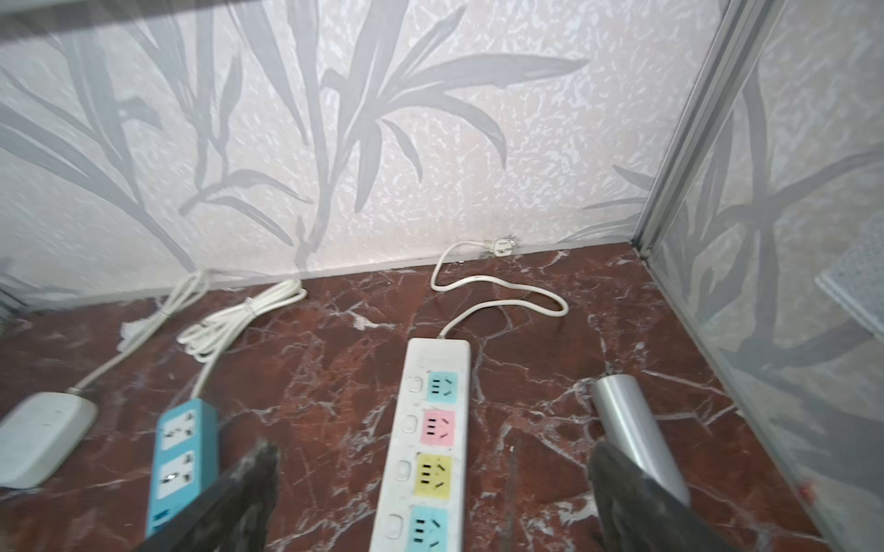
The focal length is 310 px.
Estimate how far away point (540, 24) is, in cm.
34.8
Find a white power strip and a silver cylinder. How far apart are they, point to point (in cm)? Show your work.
White power strip: pixel (419, 518), depth ≈ 28.2 cm
Silver cylinder: pixel (631, 426), depth ≈ 29.8 cm
Offset in the image plane ≈ 21.4 cm
Depth offset = 29.8 − 28.2 = 1.6 cm
Total distance = √(offset in the image plane² + depth offset²) = √(21.4² + 1.6²) = 21.5 cm
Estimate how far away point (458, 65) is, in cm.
37.2
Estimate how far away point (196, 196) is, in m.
0.48
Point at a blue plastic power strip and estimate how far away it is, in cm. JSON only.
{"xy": [185, 445], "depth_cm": 35.3}
